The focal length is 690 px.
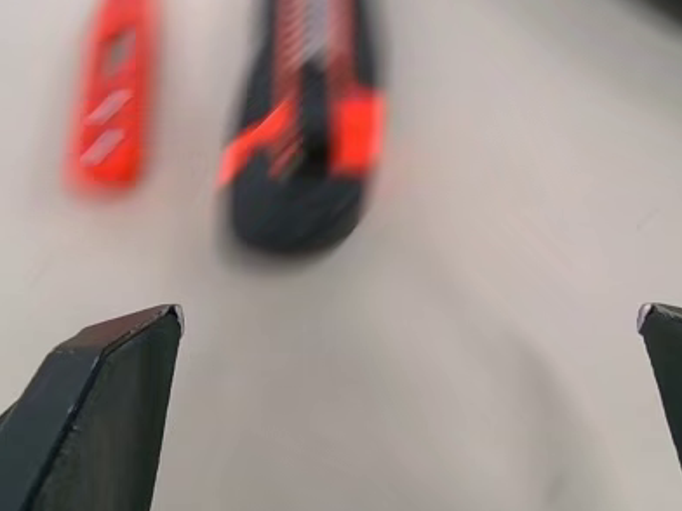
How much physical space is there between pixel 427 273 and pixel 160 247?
64 mm

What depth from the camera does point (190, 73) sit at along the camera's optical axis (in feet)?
0.637

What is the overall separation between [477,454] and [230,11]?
0.144 m

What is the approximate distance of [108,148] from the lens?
17.5 cm

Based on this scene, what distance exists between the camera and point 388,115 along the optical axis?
18.5 cm

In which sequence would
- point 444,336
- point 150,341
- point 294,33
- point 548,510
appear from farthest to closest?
point 294,33, point 444,336, point 548,510, point 150,341

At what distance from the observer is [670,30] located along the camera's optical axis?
0.195 meters

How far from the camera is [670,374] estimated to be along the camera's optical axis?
94mm

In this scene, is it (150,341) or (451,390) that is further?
(451,390)

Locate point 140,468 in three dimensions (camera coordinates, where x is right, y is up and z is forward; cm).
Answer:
(-2.4, -2.6, 8.2)

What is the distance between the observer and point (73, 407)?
6.7 cm

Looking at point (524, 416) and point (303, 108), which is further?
point (303, 108)

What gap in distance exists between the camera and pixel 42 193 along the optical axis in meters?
0.176

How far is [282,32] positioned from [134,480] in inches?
5.40

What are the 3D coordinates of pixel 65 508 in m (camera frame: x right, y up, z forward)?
(-0.026, -0.024, 0.063)

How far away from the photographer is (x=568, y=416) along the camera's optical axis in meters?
0.139

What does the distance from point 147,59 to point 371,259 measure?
0.288 feet

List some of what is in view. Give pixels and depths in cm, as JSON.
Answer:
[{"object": "knife", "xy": [308, 68], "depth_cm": 17.4}]
